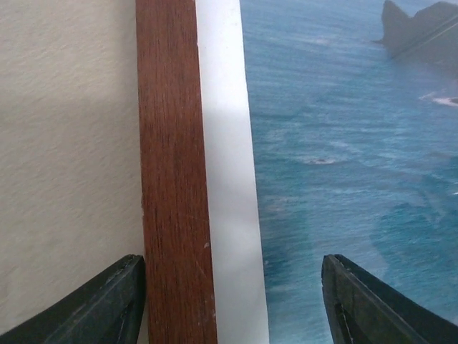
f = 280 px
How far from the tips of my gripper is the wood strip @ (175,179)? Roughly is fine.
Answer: ~39 mm.
